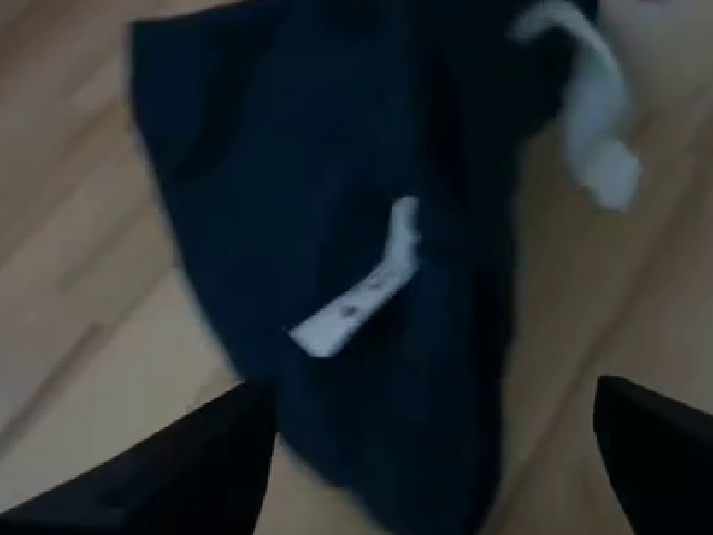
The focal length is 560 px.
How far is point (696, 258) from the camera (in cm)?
15.9
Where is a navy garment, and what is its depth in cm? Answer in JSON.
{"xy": [329, 105], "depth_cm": 19.2}
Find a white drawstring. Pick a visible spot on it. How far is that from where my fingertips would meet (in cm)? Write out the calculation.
Where the fingertips would meet: pixel (447, 404), depth ~ 11.0 cm
White drawstring: pixel (602, 163), depth ~ 18.1 cm
Ahead = object depth - fingertip depth = 18.1 - 11.0 = 7.1 cm
Right of the fingertips ~ 5.7 cm
Down from the fingertips ~ -6.6 cm
Distance = sqrt(ahead**2 + right**2 + down**2) = sqrt(7.1**2 + 5.7**2 + (-6.6)**2) = 11.2 cm
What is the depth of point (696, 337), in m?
0.15
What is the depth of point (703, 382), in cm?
14.4
